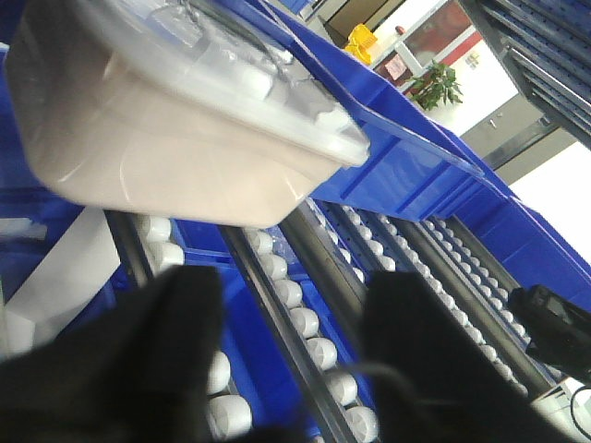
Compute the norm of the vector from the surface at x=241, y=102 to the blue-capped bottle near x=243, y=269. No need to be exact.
I can't tell, because I don't see any blue-capped bottle.
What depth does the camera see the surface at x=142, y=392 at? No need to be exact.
About 8 cm
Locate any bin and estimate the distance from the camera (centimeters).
x=166, y=138, 30 cm
